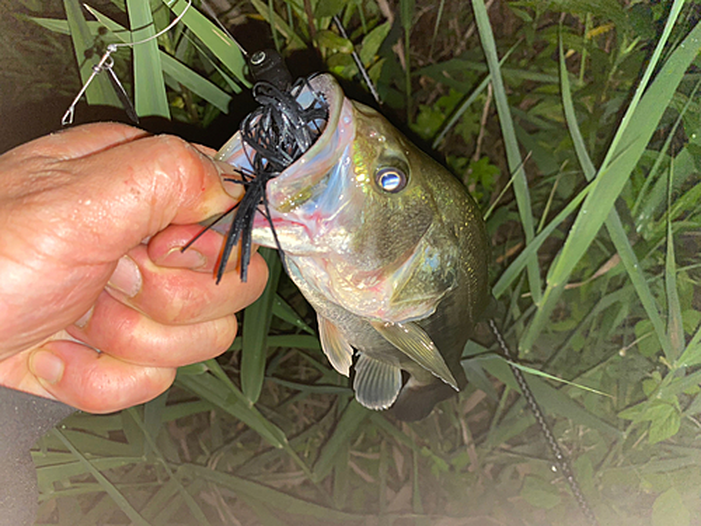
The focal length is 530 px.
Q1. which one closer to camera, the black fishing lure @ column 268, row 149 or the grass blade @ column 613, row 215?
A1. the black fishing lure

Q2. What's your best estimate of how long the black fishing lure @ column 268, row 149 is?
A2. 7.8 cm

